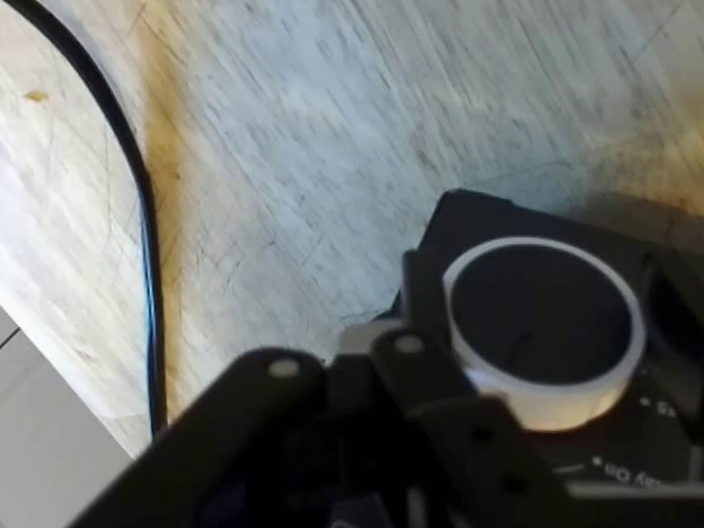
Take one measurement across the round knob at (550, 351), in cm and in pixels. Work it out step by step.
Actual size ≈ 4.4 cm
Endpoints: (534, 236), (561, 430)
Apparent size = √((561 − 534)² + (430 − 236)²) = 196 px
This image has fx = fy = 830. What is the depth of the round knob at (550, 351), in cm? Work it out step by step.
Distance from the camera = focal length × actual size / apparent size = 830 × 4.4 / 196 = 18.6 cm
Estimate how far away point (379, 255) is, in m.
0.285
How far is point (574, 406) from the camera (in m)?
0.161
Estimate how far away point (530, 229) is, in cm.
21.1
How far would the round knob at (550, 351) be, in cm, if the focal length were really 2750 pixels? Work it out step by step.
Distance from the camera = focal length × actual size / apparent size = 2750 × 4.4 / 196 = 61.7 cm
